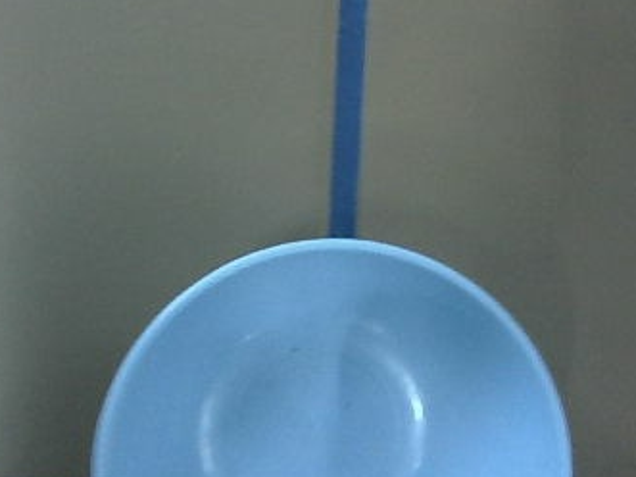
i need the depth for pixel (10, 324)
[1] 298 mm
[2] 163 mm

[1]

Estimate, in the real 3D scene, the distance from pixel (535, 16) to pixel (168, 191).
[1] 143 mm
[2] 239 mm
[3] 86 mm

[1]

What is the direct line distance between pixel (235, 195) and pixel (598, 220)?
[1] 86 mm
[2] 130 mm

[2]

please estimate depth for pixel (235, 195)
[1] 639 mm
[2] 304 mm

[2]

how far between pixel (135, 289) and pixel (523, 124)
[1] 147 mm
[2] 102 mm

[1]

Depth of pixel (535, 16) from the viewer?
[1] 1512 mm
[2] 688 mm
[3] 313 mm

[3]

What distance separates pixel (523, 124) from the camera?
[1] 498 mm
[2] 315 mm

[2]

